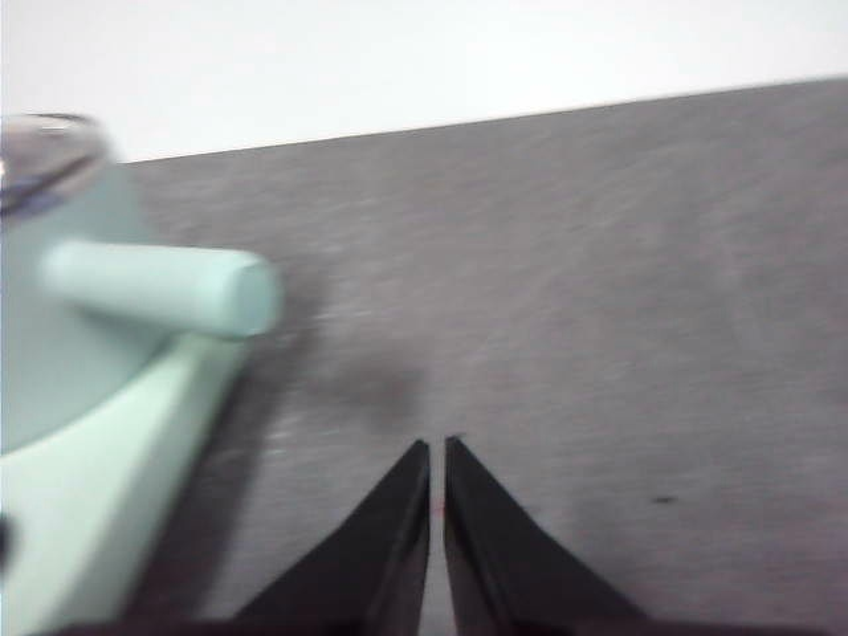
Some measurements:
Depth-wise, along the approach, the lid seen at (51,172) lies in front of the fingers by 12 cm.
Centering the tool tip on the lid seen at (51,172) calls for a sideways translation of 14 cm to the left.
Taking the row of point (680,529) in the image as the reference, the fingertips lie above it.
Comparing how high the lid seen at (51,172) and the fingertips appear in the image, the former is higher.
